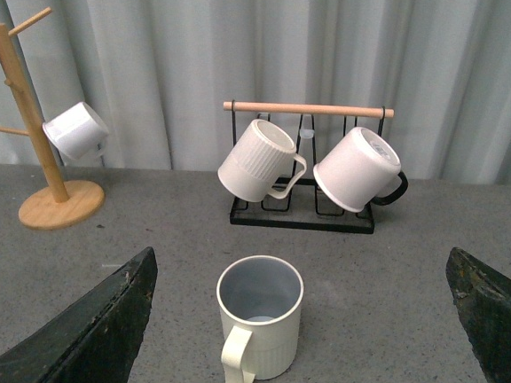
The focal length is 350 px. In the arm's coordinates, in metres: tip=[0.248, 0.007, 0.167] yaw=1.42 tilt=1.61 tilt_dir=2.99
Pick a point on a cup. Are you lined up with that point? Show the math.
Cup: at (260, 288)
Where the gripper would land if lowered vertically: below the picture
Gap right in the picture: about -0.021 m
Gap up in the picture: about 0.207 m
Picture right, in the arm's axes = (cos(yaw), sin(yaw)) = (cos(1.42), sin(1.42)) = (0.150, 0.989)
Picture up, in the arm's axes = (-sin(yaw), cos(yaw)) = (-0.989, 0.150)
Move = gap right * picture right + gap up * picture up = -0.021 * (0.150, 0.989) + 0.207 * (-0.989, 0.150) = (-0.208, 0.010) m
Target = tip + move = (0.248, 0.007) + (-0.208, 0.010) = (0.040, 0.017) m
Distance to move = sqrt((-0.208)^2 + 0.010^2) = 0.208 m
Lined up (within 0.02 m)? 0.208 >= 0.02, so no
